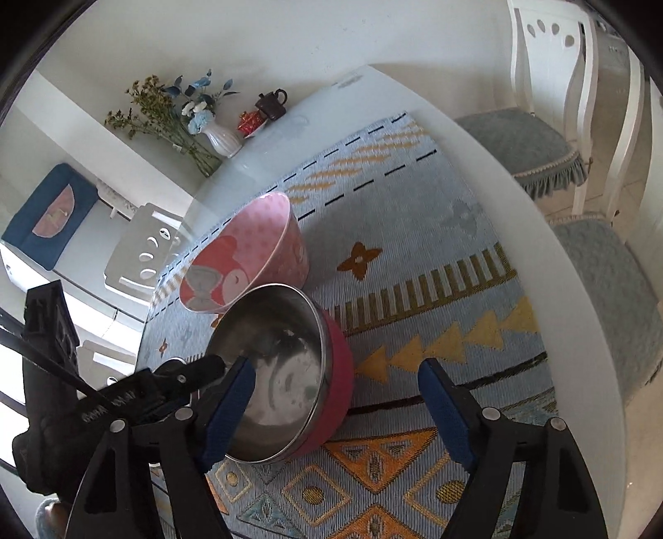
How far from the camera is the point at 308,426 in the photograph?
0.381 feet

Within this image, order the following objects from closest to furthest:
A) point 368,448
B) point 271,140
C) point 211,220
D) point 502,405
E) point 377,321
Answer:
point 502,405
point 368,448
point 377,321
point 211,220
point 271,140

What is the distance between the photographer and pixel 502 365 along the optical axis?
0.13 meters

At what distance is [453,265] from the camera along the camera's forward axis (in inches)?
6.83

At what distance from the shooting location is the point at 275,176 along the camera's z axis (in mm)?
427

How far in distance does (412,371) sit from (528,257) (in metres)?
0.12

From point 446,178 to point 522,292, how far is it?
134 mm

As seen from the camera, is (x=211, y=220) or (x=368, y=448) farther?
(x=211, y=220)

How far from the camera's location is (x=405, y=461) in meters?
0.13

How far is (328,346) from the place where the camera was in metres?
0.13

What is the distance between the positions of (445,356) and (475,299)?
44mm

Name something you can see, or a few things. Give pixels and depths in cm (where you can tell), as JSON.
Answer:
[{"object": "patterned cloth", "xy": [435, 257], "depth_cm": 18.5}, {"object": "dark teapot", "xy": [272, 104], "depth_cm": 66.9}, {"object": "white table", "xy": [560, 290]}]

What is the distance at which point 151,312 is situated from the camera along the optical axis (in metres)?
0.52

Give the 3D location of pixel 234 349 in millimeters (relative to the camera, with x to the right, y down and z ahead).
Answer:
(-80, 44, 190)

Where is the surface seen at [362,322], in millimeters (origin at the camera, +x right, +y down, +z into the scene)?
(22, 22, 196)

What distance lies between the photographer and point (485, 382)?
127mm

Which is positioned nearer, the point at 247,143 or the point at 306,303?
the point at 306,303

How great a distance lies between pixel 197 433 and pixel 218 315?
0.28 metres
